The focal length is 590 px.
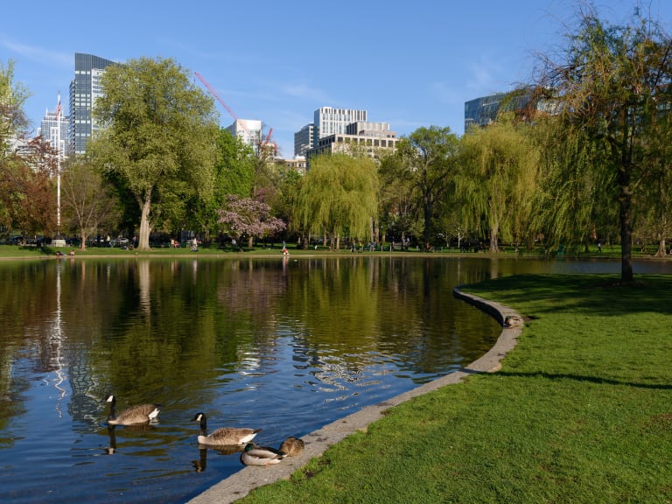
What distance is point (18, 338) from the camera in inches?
645

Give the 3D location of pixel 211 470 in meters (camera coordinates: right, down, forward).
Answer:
(-1.63, 2.85, 7.68)

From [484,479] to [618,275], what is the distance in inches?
1186

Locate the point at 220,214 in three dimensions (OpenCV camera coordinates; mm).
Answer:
(-15417, -4945, 78188)

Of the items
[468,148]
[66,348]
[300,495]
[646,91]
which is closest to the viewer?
[300,495]

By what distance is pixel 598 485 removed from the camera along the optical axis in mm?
5961

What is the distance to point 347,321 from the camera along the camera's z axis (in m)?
19.9

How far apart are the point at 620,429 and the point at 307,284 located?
2632cm

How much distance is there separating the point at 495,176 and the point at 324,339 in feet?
175

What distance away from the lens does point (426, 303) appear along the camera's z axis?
25219 mm

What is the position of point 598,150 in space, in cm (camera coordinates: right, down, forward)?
(1155, -448, 2583)

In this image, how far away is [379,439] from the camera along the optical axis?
756 centimetres

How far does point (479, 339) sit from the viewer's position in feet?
54.9

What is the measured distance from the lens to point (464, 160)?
6950cm

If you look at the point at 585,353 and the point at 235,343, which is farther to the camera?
the point at 235,343

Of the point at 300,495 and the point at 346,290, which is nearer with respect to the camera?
the point at 300,495

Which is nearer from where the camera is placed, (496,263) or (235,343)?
(235,343)

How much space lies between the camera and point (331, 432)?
8.03m

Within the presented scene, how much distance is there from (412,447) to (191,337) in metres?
10.7

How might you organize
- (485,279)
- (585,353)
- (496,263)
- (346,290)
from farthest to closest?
(496,263) → (485,279) → (346,290) → (585,353)

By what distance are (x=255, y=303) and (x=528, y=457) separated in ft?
61.5

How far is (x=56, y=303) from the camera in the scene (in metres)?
24.0

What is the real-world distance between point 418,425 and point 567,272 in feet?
122
